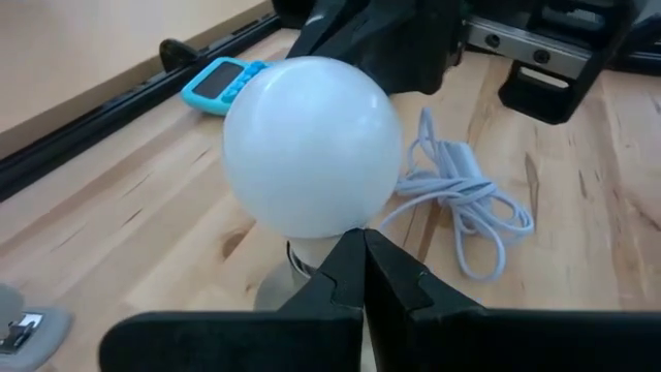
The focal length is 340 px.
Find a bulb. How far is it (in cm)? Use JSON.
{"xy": [313, 133], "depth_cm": 10.2}
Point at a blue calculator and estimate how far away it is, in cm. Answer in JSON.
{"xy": [210, 93], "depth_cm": 38.2}
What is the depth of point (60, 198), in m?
0.296
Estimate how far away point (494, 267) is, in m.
0.227
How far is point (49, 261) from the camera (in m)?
0.245
